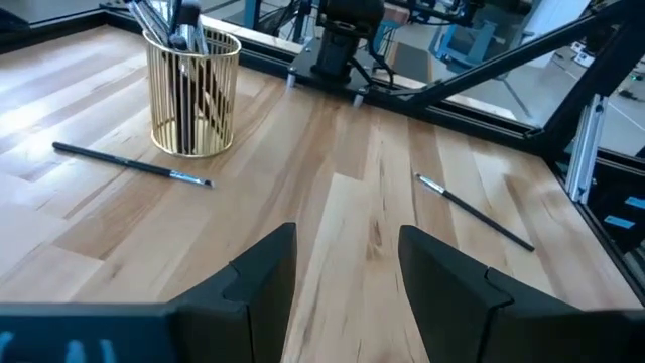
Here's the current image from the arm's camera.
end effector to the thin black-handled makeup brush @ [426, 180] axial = 266 millimetres
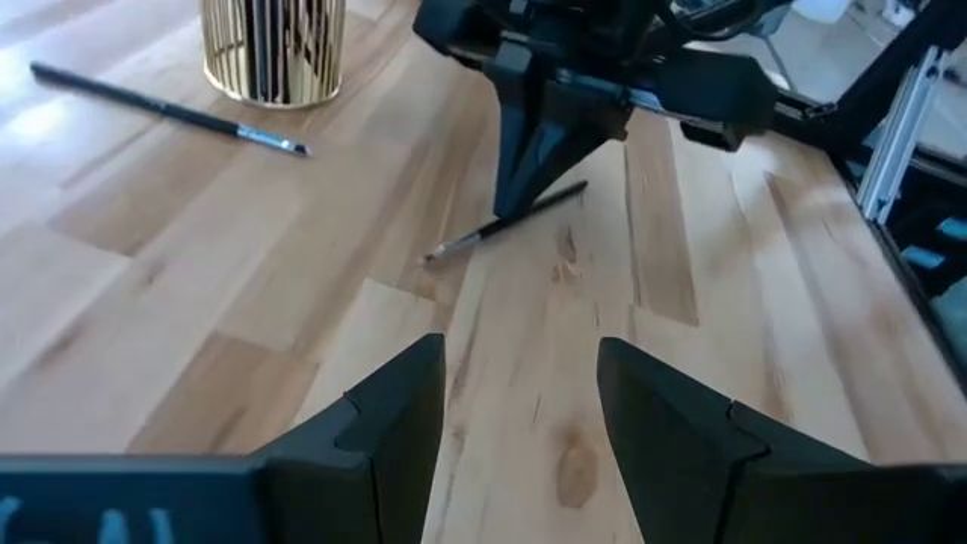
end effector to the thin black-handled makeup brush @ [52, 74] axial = 174 millimetres
